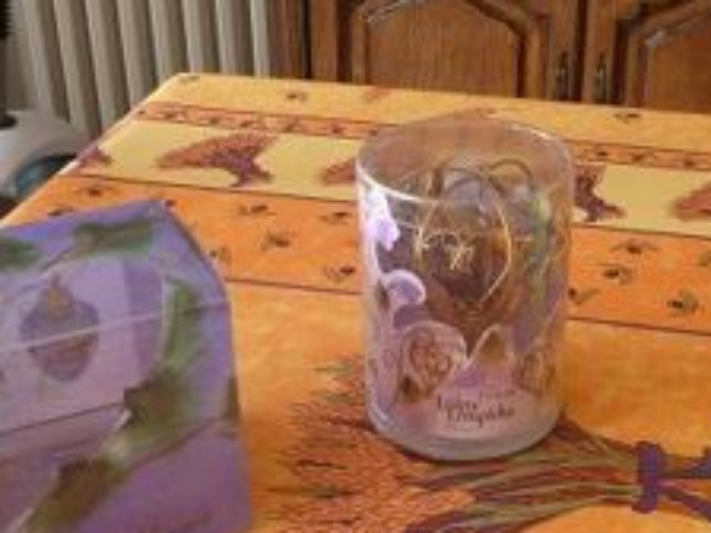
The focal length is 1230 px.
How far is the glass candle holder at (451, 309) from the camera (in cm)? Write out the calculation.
Edges: (464, 113), (464, 461)
True size: about 16.8 cm
Size in the image = 461 - 113 = 348 px
Distance = focal length * true size / size in the image = 1230 * 16.8 / 348 = 59.4 cm
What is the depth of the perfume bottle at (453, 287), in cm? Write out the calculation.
Edges: (462, 112), (478, 460)
True size: about 16.9 cm
Size in the image = sqrt((478 - 462)^2 + (460 - 112)^2) = 348 px
Distance = focal length * true size / size in the image = 1230 * 16.9 / 348 = 59.7 cm
